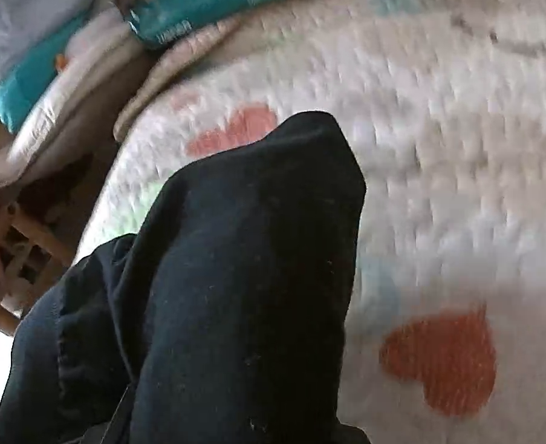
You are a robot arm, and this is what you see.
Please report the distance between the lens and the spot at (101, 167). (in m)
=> 1.270
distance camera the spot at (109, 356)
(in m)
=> 0.111
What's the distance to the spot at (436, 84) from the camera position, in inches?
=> 10.6
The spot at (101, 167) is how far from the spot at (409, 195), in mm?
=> 1275
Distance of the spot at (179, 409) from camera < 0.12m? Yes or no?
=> Yes
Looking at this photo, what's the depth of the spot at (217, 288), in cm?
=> 8.5
